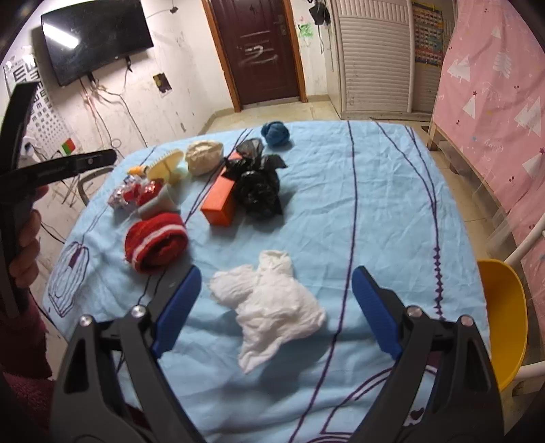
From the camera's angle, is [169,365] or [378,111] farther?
[378,111]

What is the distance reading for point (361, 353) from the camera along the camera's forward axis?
0.105 m

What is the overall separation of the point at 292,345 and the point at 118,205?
274 millimetres

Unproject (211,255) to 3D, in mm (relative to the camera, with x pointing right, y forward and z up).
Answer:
(-56, 176, -35)

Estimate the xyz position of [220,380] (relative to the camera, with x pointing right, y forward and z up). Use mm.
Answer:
(-37, 103, -110)

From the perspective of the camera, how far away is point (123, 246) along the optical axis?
0.202 meters

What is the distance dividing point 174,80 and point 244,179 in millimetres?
2012

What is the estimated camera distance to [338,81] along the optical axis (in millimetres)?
1543

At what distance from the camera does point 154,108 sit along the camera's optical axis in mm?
1282

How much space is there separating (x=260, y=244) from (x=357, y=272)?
9.4cm

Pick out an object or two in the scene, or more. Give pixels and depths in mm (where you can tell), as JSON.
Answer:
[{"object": "crumpled black plastic bag", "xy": [259, 184], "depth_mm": 182}, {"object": "blue ball", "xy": [274, 133], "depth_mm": 256}, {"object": "yellow chair", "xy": [504, 313]}, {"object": "rolled red towel", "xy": [156, 242], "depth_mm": 157}, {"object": "blue cloth", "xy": [358, 211], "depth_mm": 179}, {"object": "crumpled white tissue", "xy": [273, 303], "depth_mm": 112}]

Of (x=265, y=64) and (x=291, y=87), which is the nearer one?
(x=265, y=64)

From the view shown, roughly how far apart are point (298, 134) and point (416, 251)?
0.213 m

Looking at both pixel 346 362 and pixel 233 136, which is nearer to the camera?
pixel 346 362

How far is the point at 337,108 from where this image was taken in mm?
1851

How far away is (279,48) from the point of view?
1.790 m

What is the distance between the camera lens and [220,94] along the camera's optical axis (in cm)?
219.3

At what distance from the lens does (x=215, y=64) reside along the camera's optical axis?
188.3 centimetres
